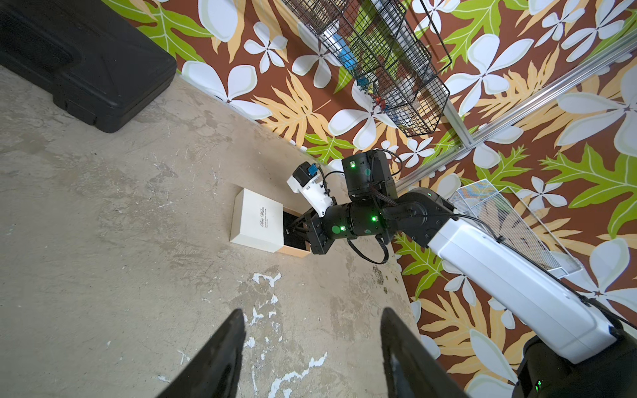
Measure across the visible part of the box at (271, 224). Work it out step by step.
True size ≈ 9.5 cm
Opposite edges: (265, 250), (278, 202)
Size in pixels = √((278 − 265)² + (250 − 202)²) = 50 px
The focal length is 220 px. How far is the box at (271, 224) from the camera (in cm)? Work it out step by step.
Depth = focal length × true size ÷ size in pixels = 220 × 9.5 ÷ 50 = 41.8 cm
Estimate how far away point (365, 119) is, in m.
0.699
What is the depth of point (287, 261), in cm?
45.8
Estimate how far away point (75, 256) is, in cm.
25.1
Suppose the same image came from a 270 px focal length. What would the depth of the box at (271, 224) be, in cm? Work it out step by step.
Depth = focal length × true size ÷ size in pixels = 270 × 9.5 ÷ 50 = 51.3 cm
